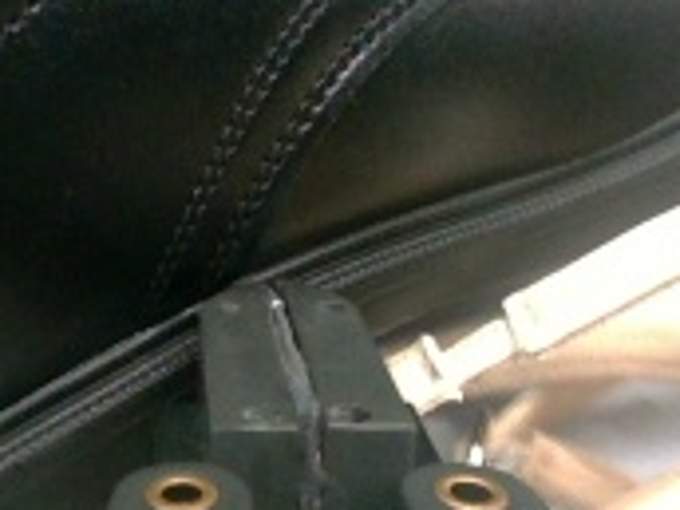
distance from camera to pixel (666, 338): 6.2 inches
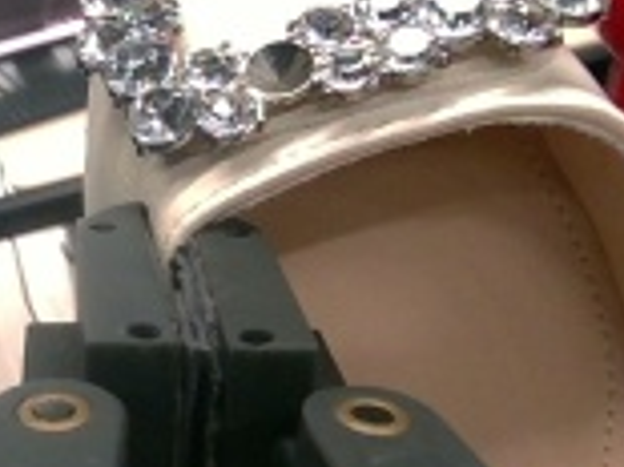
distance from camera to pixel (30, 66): 55.9 inches
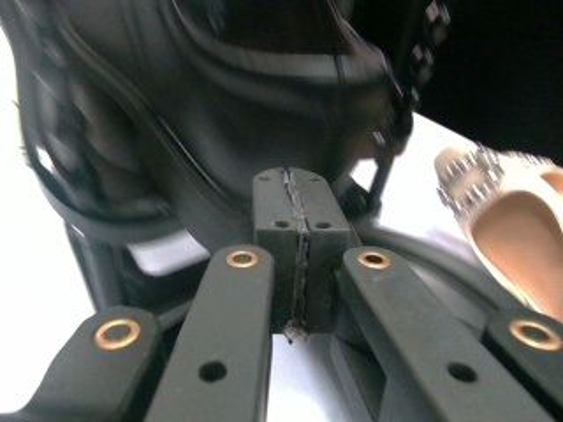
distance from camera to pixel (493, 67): 38.8 inches
